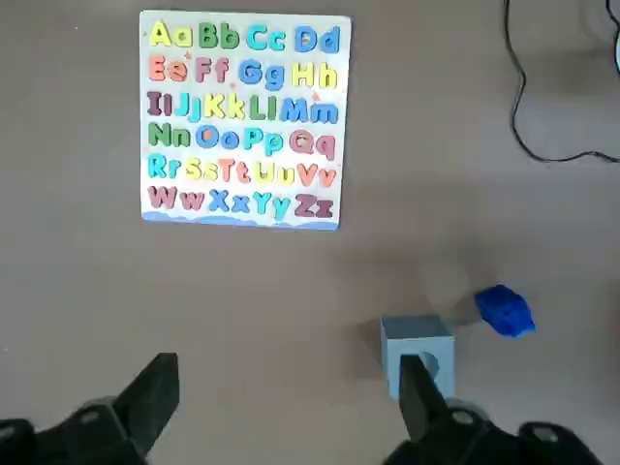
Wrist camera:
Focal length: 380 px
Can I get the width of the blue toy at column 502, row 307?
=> My estimate is 6cm.
